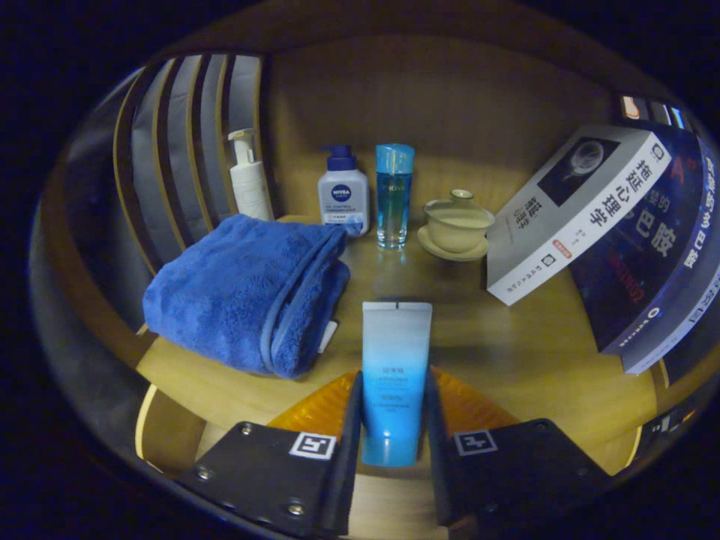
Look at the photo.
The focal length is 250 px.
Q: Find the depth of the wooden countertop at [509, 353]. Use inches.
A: 6.6 in
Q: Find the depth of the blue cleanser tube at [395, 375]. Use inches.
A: 4.5 in
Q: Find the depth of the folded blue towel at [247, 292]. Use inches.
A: 6.3 in
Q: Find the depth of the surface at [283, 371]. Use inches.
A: 5.7 in
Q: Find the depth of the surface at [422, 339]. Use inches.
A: 4.7 in
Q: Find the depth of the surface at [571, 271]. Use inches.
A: 9.6 in
